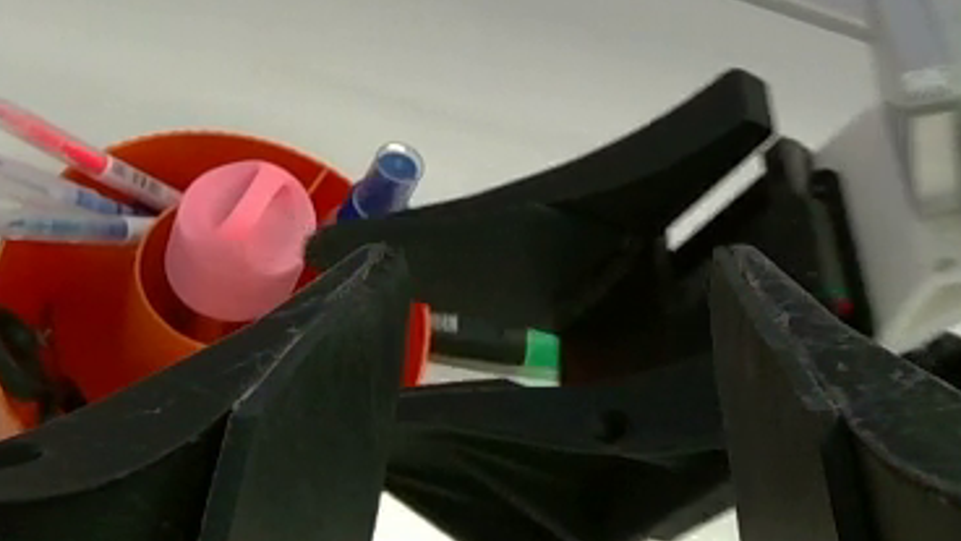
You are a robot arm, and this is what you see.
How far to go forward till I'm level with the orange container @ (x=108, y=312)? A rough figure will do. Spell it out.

Four inches

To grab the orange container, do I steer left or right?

Left

